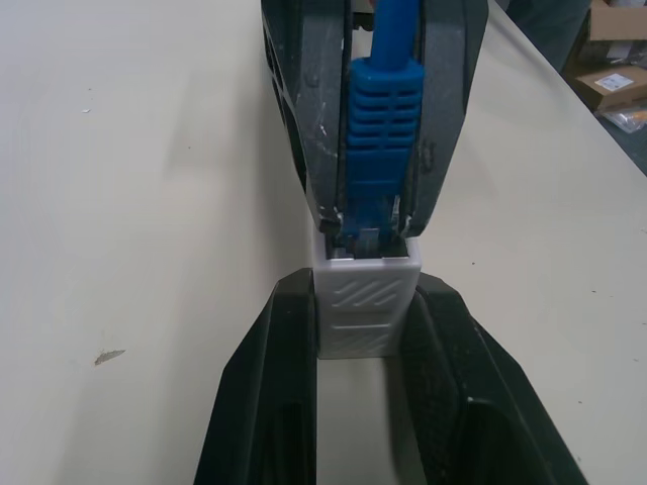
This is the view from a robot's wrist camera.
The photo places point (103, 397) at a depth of 9.4 centimetres.
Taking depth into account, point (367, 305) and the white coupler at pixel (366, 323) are 0.6 centimetres apart.
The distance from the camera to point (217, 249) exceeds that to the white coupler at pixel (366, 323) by 3.6 centimetres.
